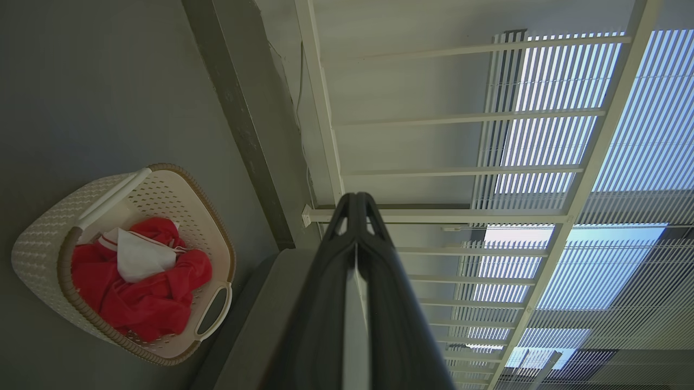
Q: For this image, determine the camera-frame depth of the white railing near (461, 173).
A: ~34.9 in
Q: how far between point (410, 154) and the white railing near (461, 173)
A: ~8.4 in
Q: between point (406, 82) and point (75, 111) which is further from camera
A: point (406, 82)
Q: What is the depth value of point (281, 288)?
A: ~27.4 in
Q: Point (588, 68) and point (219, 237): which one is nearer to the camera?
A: point (219, 237)
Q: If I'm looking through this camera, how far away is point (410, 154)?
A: ~40.7 in
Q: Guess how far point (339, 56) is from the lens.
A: ~29.5 in
